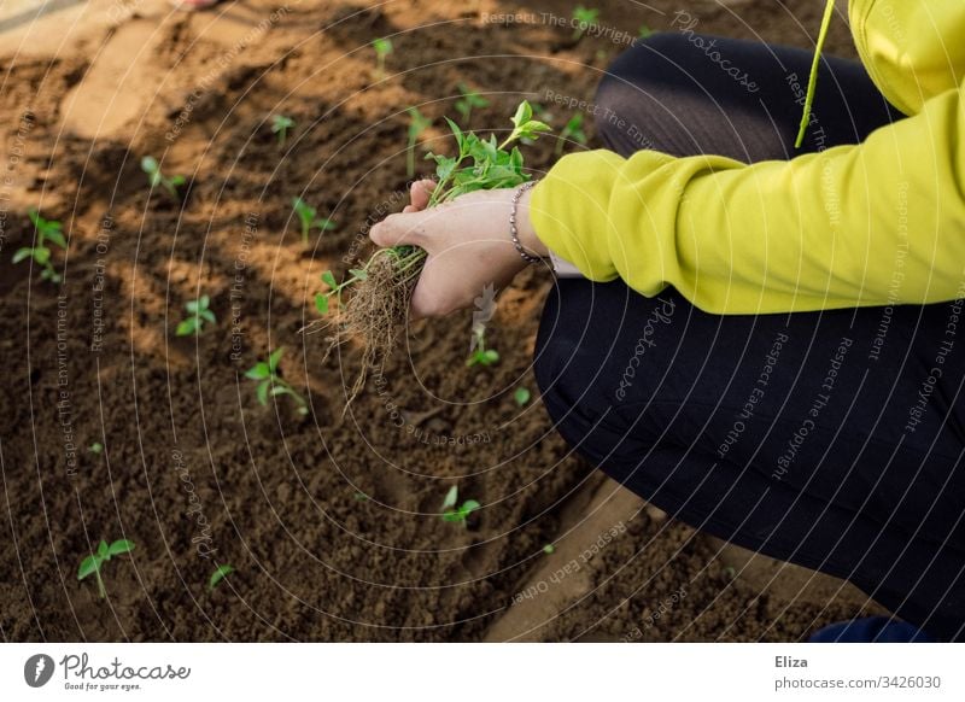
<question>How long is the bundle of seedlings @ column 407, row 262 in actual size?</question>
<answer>approximately 0.33 metres</answer>
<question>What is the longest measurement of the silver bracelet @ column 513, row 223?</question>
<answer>approximately 0.07 metres</answer>
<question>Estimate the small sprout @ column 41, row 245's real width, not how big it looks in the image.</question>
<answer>approximately 0.06 metres</answer>
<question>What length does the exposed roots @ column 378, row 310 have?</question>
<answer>approximately 0.17 metres</answer>
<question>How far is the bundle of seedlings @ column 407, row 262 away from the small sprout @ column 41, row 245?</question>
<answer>approximately 0.51 metres</answer>
